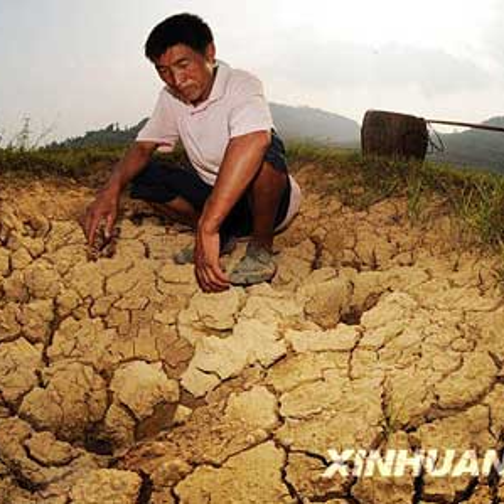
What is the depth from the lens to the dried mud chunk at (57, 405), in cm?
210.7
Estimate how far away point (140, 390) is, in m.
2.107
